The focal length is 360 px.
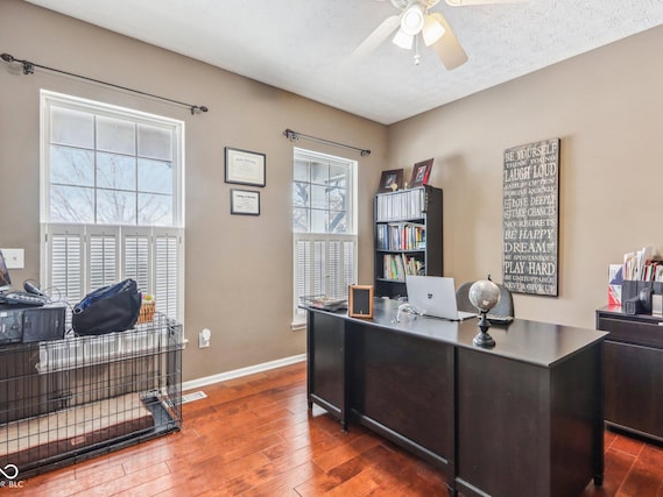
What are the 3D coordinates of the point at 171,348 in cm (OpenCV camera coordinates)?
(-125, 79, 284)

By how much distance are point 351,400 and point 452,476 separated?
810 millimetres

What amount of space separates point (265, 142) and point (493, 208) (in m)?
2.31

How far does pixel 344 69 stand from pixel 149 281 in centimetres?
240

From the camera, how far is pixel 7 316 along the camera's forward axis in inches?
73.0

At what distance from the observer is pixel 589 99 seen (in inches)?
110

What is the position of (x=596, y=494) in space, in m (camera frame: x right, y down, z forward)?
(1.29, 1.20, 1.70)

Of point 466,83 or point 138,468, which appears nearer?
point 138,468

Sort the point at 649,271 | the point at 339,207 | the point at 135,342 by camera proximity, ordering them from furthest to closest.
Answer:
the point at 339,207, the point at 135,342, the point at 649,271

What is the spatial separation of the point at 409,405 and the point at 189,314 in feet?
6.52

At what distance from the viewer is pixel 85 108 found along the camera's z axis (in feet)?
8.76

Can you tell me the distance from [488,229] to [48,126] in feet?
12.1

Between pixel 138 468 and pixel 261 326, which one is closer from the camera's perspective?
pixel 138 468

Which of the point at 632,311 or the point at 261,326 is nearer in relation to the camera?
the point at 632,311

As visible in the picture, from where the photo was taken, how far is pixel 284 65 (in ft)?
10.2

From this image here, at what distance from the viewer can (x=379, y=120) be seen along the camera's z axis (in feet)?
14.3

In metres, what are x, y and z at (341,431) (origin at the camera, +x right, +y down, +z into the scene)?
(0.07, 1.19, 2.33)

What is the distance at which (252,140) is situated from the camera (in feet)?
11.2

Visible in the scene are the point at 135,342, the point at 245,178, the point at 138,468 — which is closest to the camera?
the point at 138,468

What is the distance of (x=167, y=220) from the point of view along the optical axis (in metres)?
3.00

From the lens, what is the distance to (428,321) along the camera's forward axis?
2.06 meters

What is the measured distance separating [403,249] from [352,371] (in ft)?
6.46

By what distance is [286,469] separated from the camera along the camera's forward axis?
6.36ft
